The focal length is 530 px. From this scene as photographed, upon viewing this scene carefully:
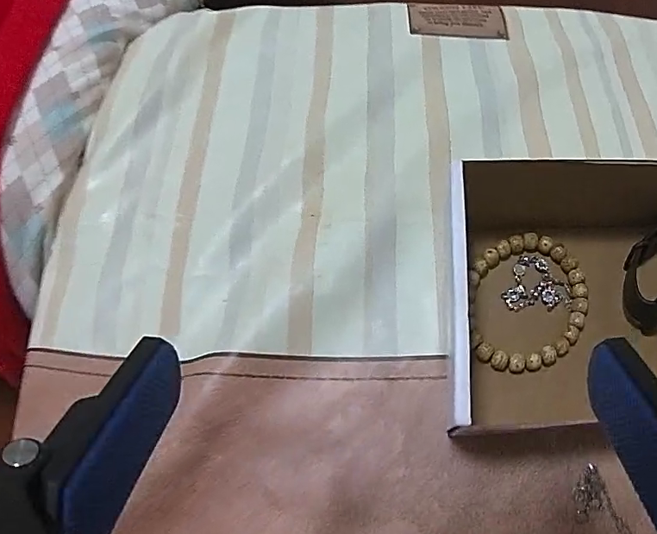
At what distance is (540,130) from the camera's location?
315 mm

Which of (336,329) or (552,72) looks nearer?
(336,329)

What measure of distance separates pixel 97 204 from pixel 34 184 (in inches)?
2.04

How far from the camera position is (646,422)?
0.082 meters

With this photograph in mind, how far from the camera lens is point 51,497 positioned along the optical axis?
0.226 feet

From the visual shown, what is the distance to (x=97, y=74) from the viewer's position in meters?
0.372

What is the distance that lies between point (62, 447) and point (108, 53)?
0.389 meters

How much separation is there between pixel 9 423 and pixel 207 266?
0.712m

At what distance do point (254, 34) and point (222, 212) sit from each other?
15.5 cm

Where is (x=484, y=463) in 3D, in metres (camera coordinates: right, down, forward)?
(0.076, 0.102, 0.249)

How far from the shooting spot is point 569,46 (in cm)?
33.8

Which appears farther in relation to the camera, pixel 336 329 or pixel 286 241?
pixel 286 241

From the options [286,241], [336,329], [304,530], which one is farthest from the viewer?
[286,241]

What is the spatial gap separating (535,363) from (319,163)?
175 mm

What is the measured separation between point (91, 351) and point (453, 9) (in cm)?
35.2

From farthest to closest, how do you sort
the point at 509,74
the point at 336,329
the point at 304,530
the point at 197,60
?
1. the point at 197,60
2. the point at 509,74
3. the point at 336,329
4. the point at 304,530

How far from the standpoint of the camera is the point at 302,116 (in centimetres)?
34.1

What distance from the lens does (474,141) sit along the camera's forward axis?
31.7cm

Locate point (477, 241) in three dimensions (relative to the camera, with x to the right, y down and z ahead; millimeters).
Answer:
(83, -14, 289)

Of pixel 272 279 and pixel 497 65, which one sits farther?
pixel 497 65

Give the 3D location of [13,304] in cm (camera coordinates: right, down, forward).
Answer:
(-23.6, 3.6, 34.7)

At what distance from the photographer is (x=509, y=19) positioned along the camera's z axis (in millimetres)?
354

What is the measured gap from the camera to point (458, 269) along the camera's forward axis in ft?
0.709
